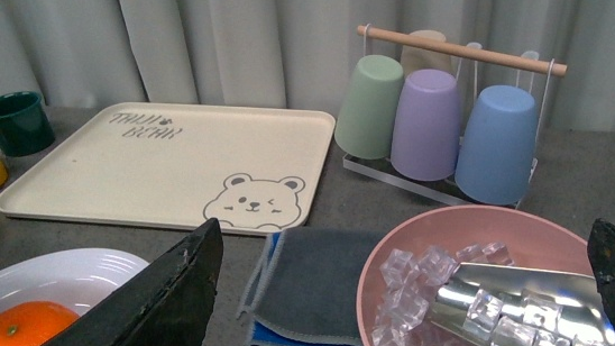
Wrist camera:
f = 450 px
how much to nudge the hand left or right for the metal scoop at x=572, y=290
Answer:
0.141m right
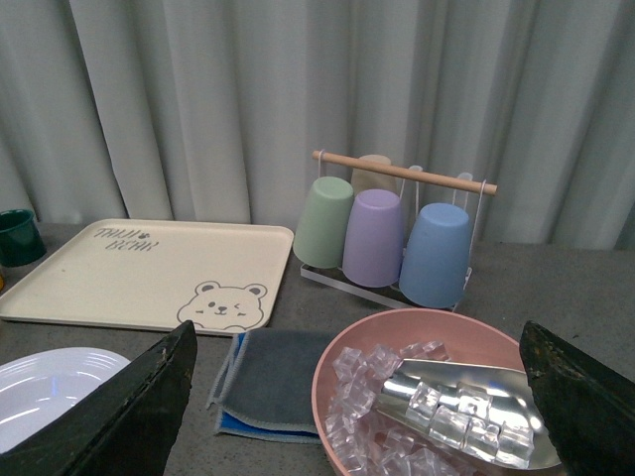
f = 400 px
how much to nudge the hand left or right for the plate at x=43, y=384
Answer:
0.297m left
